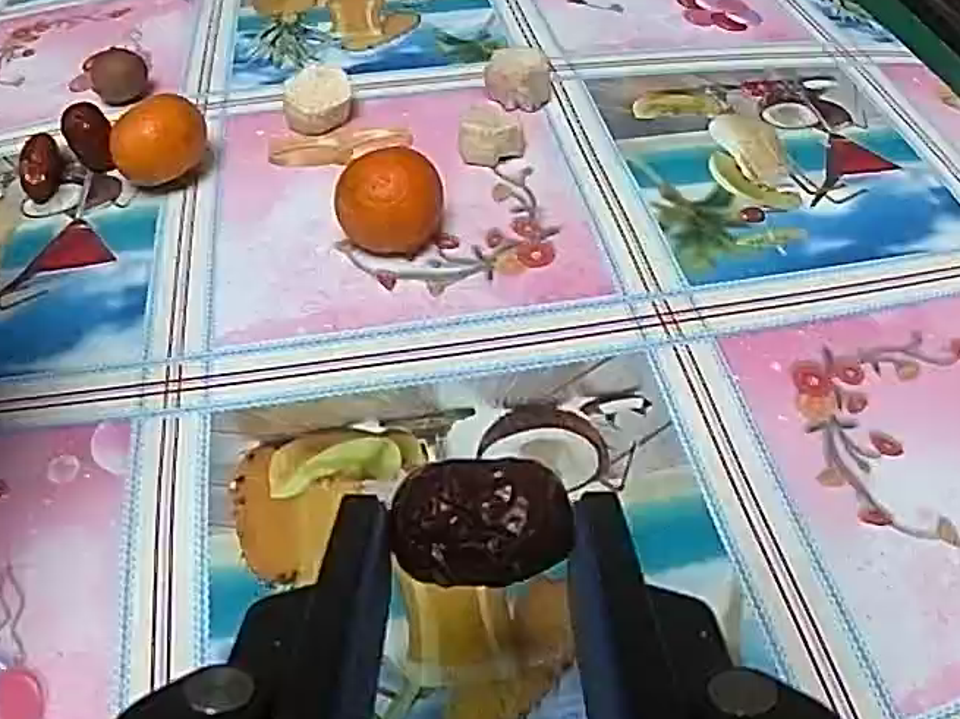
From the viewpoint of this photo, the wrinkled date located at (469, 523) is 0.114 meters away.
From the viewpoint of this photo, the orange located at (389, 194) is 0.257 meters away.
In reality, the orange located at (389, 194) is 0.032 meters wide.
